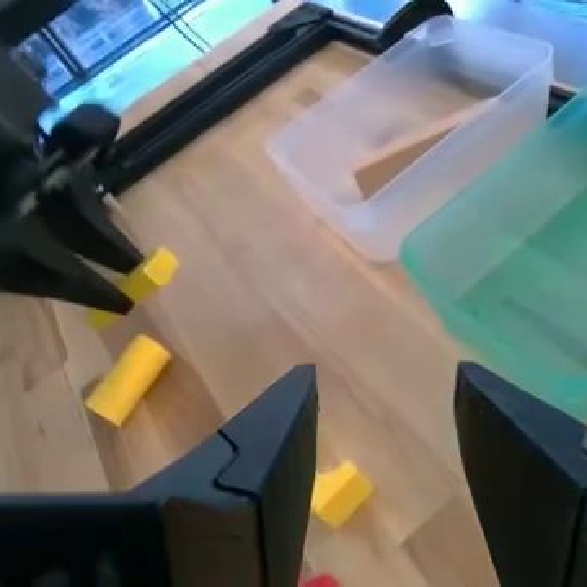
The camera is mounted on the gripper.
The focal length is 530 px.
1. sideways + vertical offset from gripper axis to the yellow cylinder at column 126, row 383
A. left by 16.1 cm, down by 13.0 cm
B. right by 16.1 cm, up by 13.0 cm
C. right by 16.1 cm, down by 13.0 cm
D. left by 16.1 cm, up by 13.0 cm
A.
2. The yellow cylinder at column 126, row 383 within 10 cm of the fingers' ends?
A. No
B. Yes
A.
